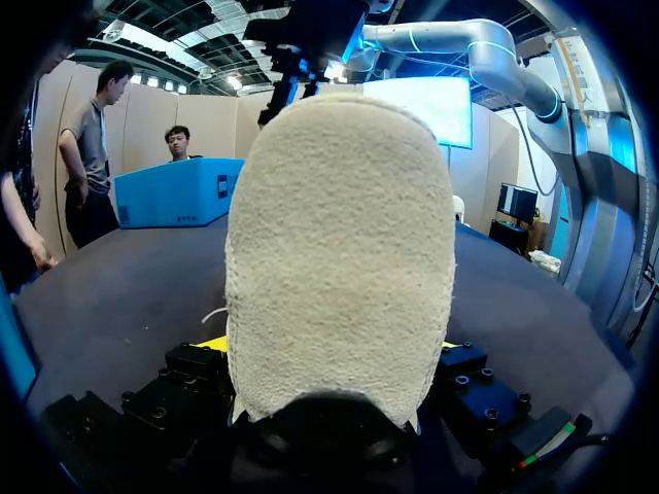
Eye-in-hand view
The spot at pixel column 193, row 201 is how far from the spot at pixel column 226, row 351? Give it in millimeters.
400
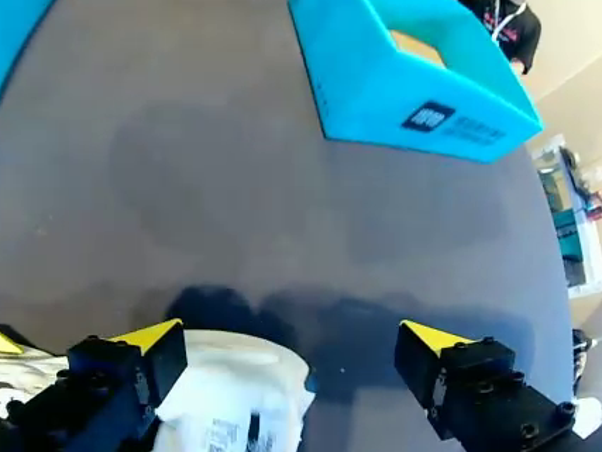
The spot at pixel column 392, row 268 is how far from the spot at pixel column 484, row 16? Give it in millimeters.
1476
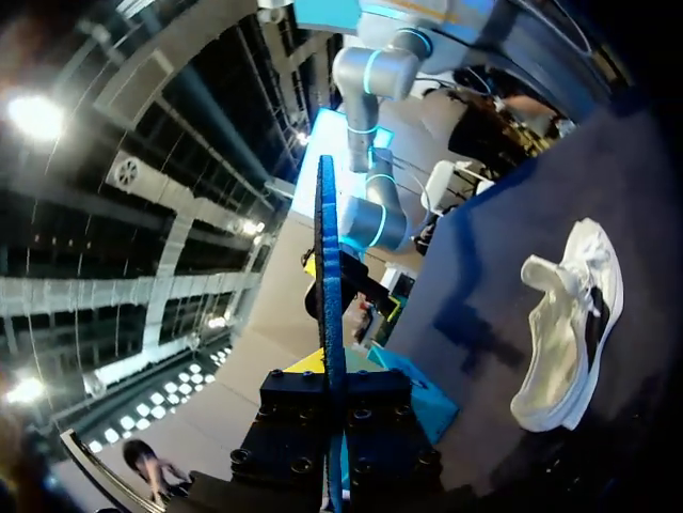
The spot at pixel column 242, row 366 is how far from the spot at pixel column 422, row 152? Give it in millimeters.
3141
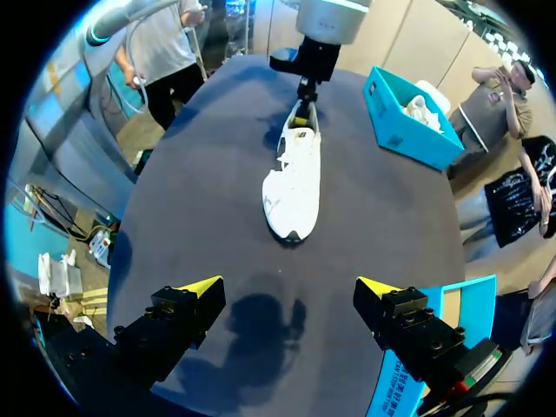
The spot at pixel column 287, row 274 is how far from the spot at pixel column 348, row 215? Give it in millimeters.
176
